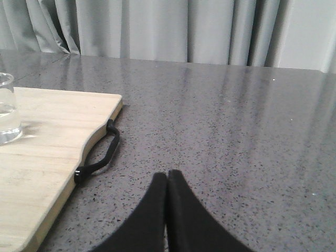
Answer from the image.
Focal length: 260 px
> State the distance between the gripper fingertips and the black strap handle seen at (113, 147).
6.5 inches
